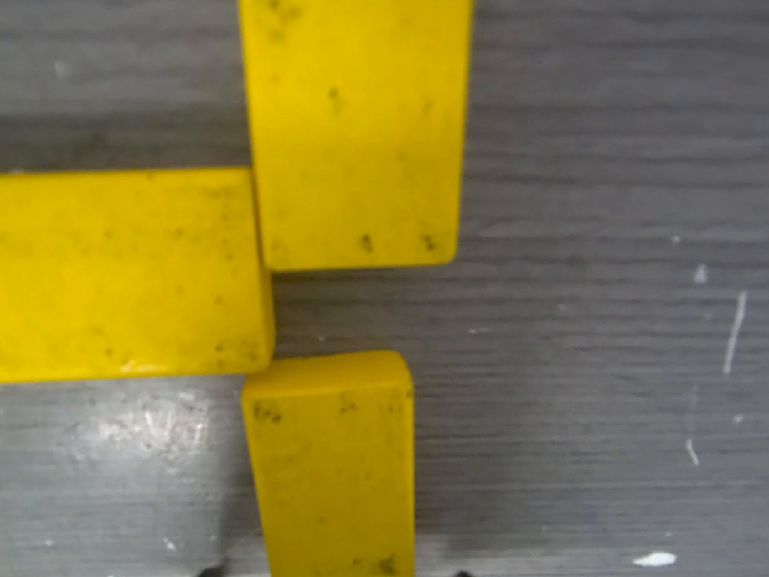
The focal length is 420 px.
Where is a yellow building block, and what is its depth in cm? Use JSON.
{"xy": [326, 408], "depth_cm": 6.8}
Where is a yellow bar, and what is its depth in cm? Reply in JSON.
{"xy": [71, 275], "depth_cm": 6.1}
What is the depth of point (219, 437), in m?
0.087
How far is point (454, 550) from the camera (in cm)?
10.0
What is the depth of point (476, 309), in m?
0.080
